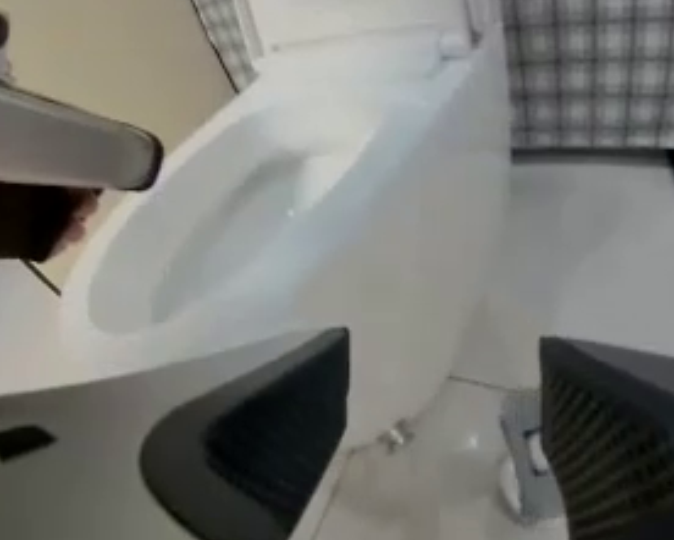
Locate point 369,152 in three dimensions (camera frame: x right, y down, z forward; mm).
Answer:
(27, -106, 326)

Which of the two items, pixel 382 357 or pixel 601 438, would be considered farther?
pixel 382 357

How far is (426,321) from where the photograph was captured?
0.430m

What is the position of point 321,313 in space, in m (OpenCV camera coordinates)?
(-0.012, 0.033, 0.292)

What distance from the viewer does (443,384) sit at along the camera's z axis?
0.569 metres

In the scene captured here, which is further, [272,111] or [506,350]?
[506,350]

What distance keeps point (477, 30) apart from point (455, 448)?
56.5 cm

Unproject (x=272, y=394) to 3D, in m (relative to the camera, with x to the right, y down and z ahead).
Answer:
(-0.014, 0.026, 0.081)

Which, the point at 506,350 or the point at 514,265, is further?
the point at 514,265

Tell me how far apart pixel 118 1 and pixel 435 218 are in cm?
117.7

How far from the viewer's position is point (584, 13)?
439 mm

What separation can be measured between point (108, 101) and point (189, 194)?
80.7 cm

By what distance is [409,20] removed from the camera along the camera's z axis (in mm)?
379

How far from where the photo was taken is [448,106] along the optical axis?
1.080 feet

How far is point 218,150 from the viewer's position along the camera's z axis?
489 millimetres

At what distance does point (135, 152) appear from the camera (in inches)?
5.74

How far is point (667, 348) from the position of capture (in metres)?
0.433

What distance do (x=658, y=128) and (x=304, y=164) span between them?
71.7cm

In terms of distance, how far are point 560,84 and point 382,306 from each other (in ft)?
1.978

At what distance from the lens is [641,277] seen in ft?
1.671

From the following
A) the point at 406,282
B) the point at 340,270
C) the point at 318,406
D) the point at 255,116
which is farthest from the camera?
the point at 255,116

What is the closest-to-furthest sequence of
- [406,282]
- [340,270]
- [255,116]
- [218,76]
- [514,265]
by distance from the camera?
[340,270]
[406,282]
[255,116]
[514,265]
[218,76]

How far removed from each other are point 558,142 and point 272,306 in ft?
2.429
